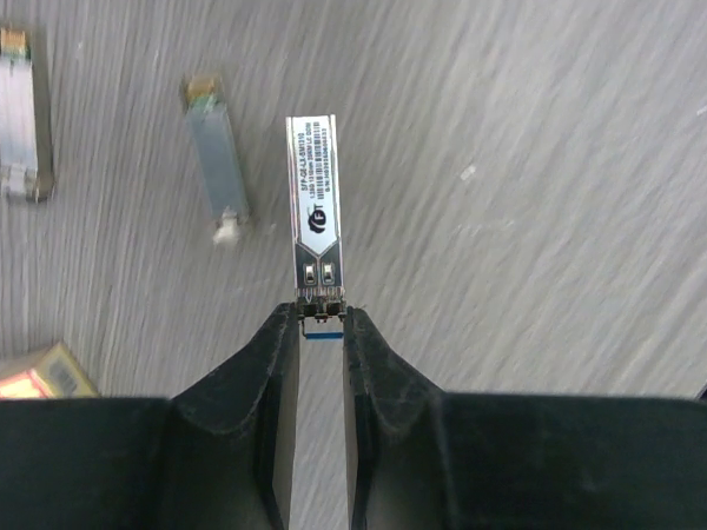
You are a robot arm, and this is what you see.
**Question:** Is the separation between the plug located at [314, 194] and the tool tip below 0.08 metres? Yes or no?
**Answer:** yes

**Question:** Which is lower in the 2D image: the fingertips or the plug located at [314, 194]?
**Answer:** the fingertips

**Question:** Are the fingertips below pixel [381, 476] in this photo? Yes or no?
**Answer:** no

